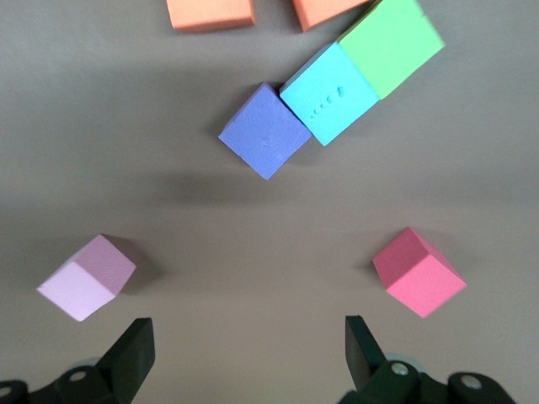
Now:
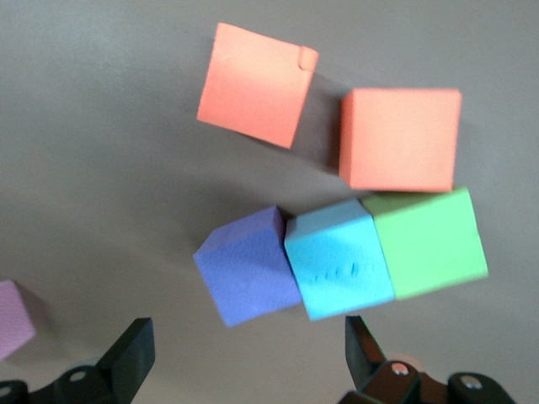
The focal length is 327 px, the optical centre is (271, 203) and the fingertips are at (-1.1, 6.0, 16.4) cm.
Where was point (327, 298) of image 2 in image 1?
[329, 123]
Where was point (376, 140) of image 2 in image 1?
out of view
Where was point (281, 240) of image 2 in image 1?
[277, 94]
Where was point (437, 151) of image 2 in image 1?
out of view
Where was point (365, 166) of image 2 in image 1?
[314, 2]
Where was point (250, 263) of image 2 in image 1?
[262, 122]
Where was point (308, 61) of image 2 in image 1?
out of view
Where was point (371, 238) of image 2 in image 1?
[343, 60]
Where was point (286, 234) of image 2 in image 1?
[280, 90]
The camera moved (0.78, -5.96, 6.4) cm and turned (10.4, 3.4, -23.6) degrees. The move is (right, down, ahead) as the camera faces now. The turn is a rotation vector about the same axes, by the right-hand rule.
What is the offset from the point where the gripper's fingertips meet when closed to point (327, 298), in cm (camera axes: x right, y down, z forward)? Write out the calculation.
Match in image 1: (329, 123)
Lens distortion: small
Without the rotation = (329, 123) rotated by (-10.4, -3.4, 23.6) degrees = (323, 208)
Shift in y = 208 - 298 = -90 px
Pixels from centre = 208 - 203 = 5 px
Depth = (focal length * move down - pixels from centre * move ahead) / shift = (327 * (-5.96) - 5 * 6.4) / (-90) = (-1948.92 - 32) / (-90) = -1980.92 / (-90) = 22.0 cm
Right of the camera = (x - centre x) * depth / focal length = (327 - 271) * 22.0 / 327 = 3.8 cm
Down from the camera = (y - centre y) * depth / focal length = (298 - 203) * 22.0 / 327 = 6.4 cm
From the fingertips = (right, down, depth) - fingertips = (3.8, 6.4, 22.0) - (-1.1, 6.0, 16.4) = (4.9, 0.4, 5.6) cm
If I closed now, would that point be between the fingertips? no
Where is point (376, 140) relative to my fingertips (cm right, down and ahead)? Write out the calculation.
Match in image 1: out of view, so can't triangulate
Depth ~ 19.5 cm
Right of the camera = (x - centre x) * depth / focal length = (376 - 271) * 19.5 / 327 = 6.3 cm
Down from the camera = (y - centre y) * depth / focal length = (140 - 203) * 19.5 / 327 = -3.8 cm
From the fingertips = (right, down, depth) - fingertips = (6.3, -3.8, 19.5) - (-1.1, 6.0, 16.4) = (7.4, -9.8, 3.1) cm
If I closed now, would that point be between the fingertips? no
